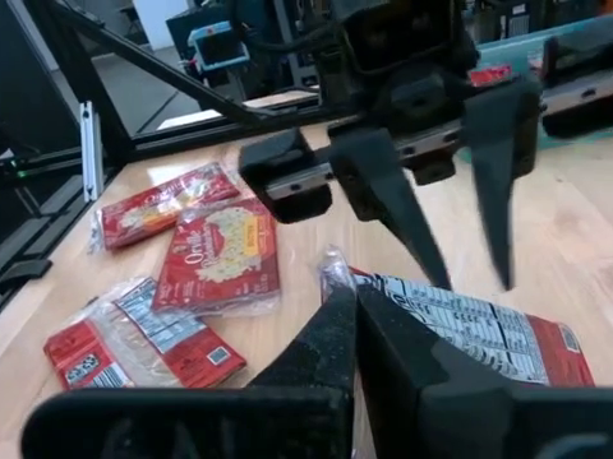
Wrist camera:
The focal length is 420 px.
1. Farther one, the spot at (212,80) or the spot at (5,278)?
The spot at (212,80)
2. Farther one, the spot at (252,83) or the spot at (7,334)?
The spot at (252,83)
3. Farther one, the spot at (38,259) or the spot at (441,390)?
The spot at (38,259)
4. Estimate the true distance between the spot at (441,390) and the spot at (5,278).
533 millimeters
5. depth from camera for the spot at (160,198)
506 millimeters
